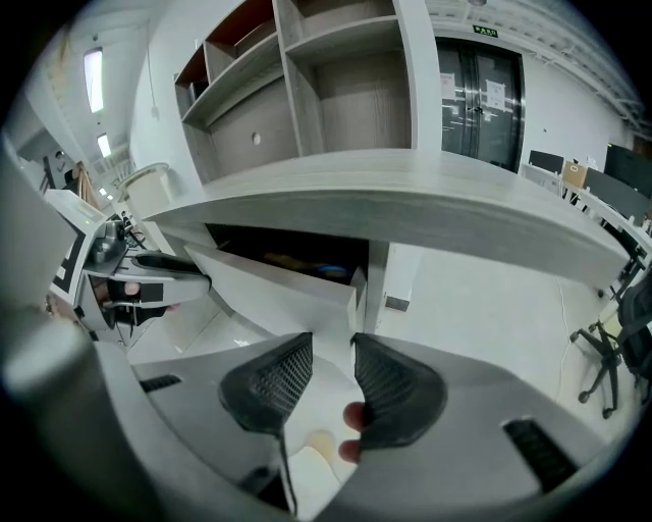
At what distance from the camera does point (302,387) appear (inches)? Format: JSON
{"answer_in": 3.4}

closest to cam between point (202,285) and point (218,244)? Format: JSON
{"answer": "point (202,285)"}

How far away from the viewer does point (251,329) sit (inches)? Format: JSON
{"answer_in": 29.8}

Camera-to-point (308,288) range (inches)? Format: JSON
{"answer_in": 3.3}

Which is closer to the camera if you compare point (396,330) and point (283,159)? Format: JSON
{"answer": "point (283,159)"}

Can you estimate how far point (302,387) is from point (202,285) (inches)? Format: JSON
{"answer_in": 5.8}

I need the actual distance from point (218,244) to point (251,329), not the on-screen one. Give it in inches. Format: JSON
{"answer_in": 29.9}

